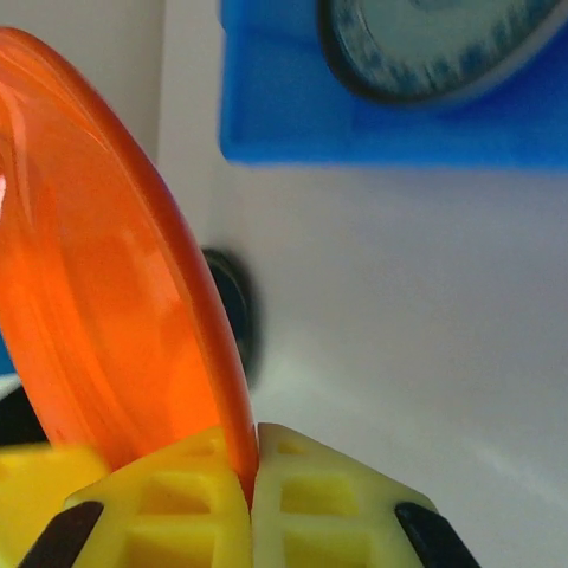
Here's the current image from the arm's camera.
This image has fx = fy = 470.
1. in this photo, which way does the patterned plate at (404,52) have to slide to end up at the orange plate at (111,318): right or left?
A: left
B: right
A: left
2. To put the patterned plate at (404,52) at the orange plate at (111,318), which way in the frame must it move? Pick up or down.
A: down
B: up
A: down
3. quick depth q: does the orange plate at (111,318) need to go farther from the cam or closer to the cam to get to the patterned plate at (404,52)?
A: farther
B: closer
A: farther
